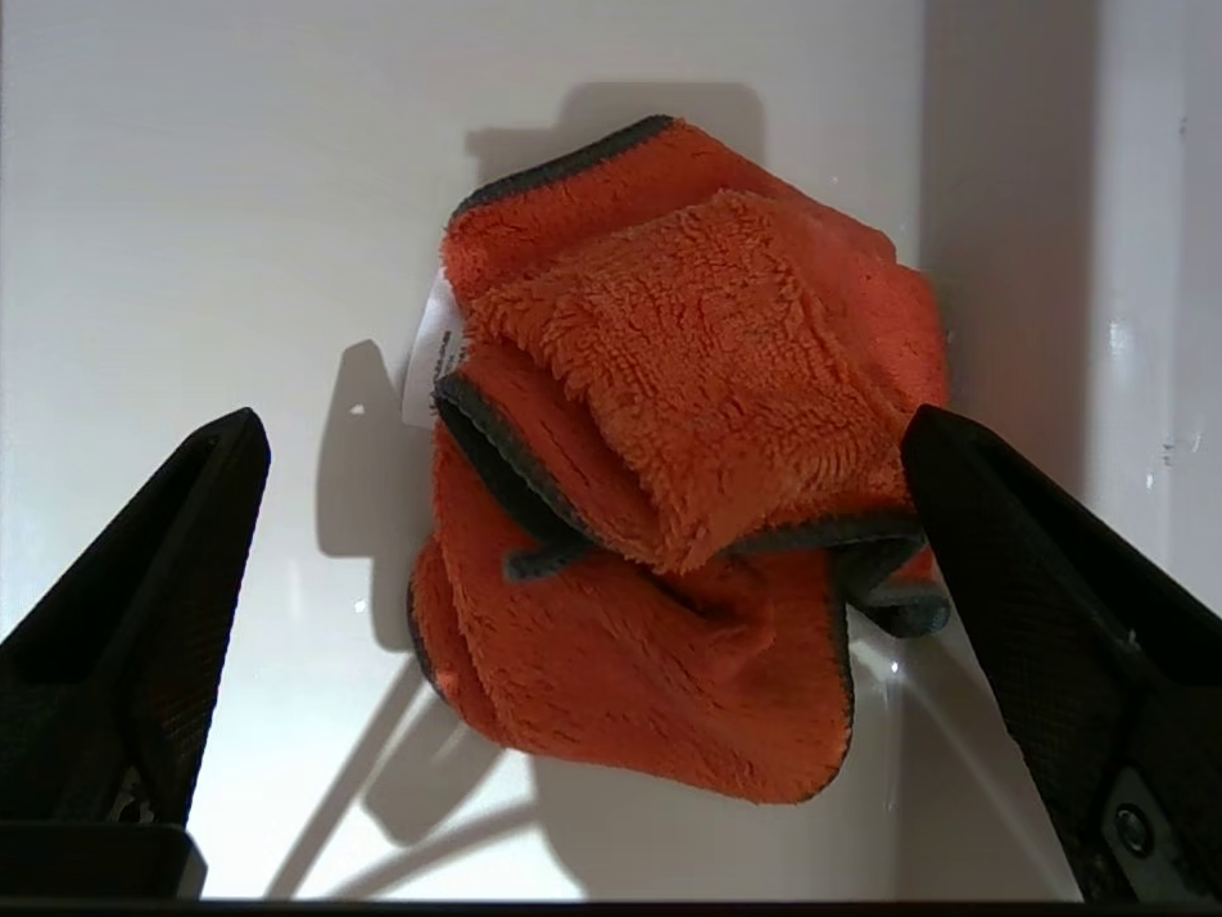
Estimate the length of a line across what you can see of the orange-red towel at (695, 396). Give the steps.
True size ≈ 13.8 cm
Edge pixels: (663, 774), (718, 145)
Apparent size = √((718 − 663)² + (774 − 145)²) = 631 px
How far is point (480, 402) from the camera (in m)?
0.140
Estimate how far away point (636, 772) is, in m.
0.197
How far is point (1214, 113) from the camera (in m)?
0.237
